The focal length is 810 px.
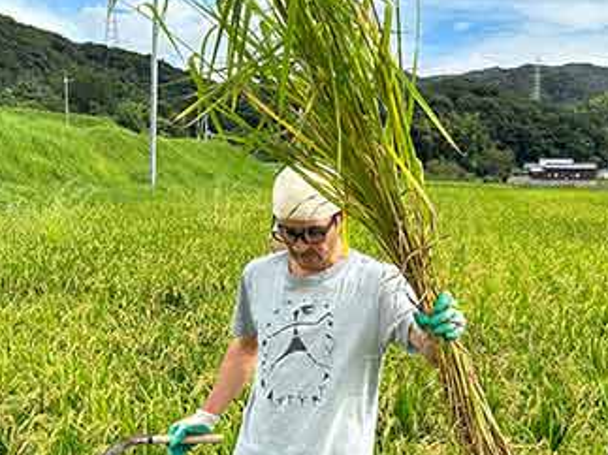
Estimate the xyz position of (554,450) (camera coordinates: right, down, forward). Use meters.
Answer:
(1.19, 1.07, 3.97)

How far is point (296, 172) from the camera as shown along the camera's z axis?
7.70 ft

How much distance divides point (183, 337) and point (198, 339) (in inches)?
4.8

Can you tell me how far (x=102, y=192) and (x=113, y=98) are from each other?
4311cm

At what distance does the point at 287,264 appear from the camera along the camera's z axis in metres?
2.53

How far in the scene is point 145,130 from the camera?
53.3 m

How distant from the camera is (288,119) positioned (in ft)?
7.83

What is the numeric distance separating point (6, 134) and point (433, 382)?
75.9ft

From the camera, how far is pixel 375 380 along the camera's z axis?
2.51m

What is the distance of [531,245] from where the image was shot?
1286 cm

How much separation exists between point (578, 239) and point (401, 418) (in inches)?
438

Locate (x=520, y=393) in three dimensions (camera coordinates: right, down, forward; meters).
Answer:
(1.21, 0.93, 4.63)

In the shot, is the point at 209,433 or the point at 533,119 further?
the point at 533,119

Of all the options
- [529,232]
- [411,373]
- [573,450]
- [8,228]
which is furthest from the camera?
[529,232]

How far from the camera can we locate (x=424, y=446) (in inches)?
140

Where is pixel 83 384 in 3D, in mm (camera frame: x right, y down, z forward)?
(-1226, 873, 4439)

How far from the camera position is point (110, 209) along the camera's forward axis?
1654 cm

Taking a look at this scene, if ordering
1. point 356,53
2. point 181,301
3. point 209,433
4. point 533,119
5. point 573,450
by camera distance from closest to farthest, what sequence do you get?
point 356,53 → point 209,433 → point 573,450 → point 181,301 → point 533,119

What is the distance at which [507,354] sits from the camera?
5461mm

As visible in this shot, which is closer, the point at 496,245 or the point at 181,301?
the point at 181,301

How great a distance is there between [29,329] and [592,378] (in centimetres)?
381

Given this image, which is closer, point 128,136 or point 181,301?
point 181,301

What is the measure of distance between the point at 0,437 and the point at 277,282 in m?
2.05
